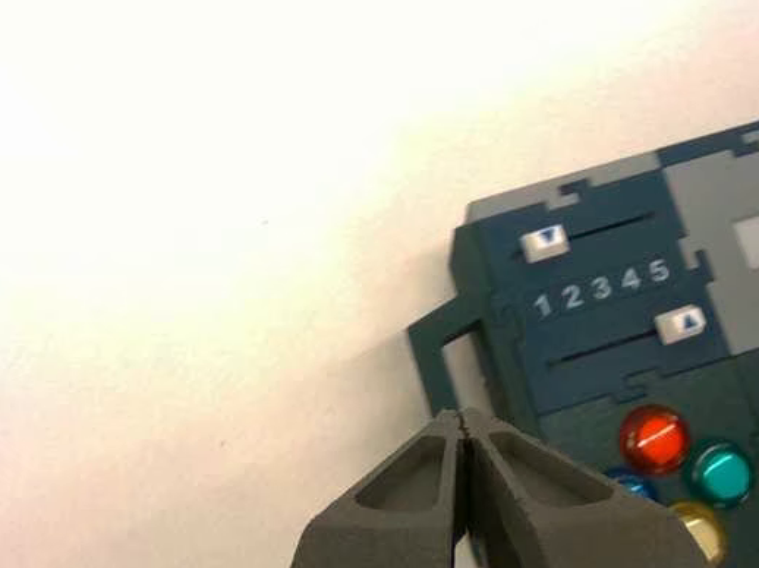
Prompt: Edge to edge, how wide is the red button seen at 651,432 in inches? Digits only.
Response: 1.2

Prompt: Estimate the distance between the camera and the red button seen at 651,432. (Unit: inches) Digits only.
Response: 11.4

